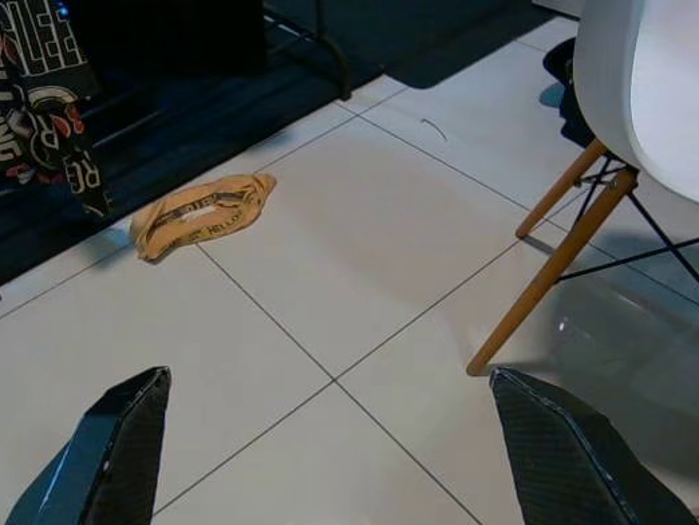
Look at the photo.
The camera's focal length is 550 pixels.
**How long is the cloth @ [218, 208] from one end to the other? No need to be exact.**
0.3 m, roughly.

